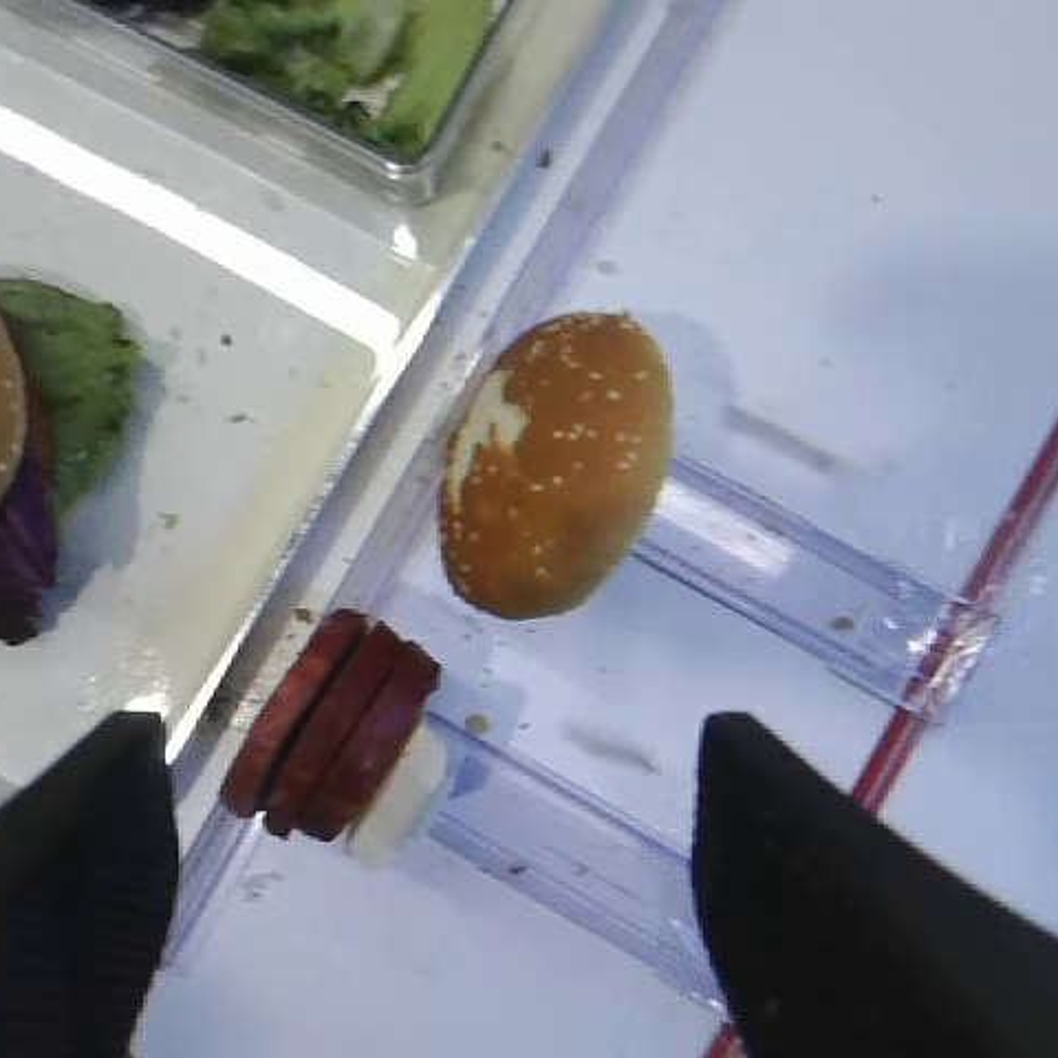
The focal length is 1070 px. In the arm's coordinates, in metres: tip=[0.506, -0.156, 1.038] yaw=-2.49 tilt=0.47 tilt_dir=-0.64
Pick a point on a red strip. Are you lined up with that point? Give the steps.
Red strip: at (1026, 512)
Going straight down, the gripper lands at: (525, 651)
Gap right in the picture ≈ 0.155 m
Gap up in the picture ≈ 0.045 m
Picture right, in the arm's axes = (cos(yaw), sin(yaw)) = (cos(-2.49), sin(-2.49)) = (-0.795, -0.606)
Picture up, in the arm's axes = (-sin(yaw), cos(yaw)) = (0.606, -0.795)
Move = gap right × picture right + gap up × picture up = 0.155 × (-0.795, -0.606) + 0.045 × (0.606, -0.795) = (-0.096, -0.130) m
Goal = tip + move = (0.506, -0.156) + (-0.096, -0.130) = (0.410, -0.286) m
Distance to move = √((-0.096)² + (-0.130)²) = 0.162 m
Lined up (within 0.02 m)? 0.162 ≥ 0.02, so no
